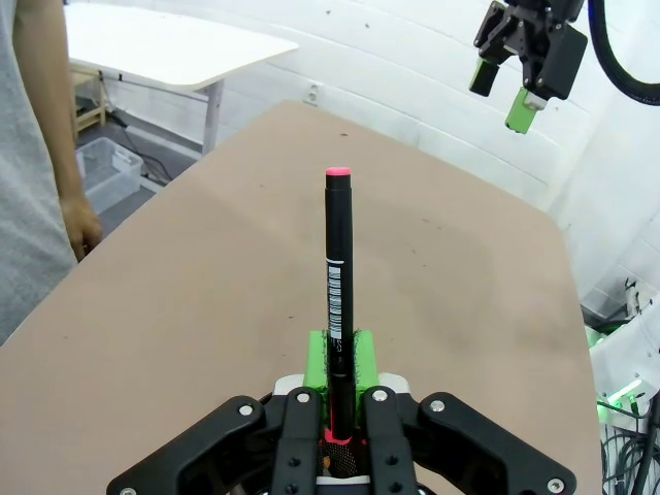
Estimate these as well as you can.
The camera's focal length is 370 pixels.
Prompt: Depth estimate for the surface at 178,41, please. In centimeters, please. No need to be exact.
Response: Approx. 81 centimeters

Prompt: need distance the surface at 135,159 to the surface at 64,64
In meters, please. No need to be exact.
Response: Approx. 1.41 meters

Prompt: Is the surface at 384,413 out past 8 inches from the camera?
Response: No

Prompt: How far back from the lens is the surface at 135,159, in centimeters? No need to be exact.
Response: Approx. 161 centimeters

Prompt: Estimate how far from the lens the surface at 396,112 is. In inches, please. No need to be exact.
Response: Approx. 59 inches

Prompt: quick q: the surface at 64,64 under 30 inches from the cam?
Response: Yes

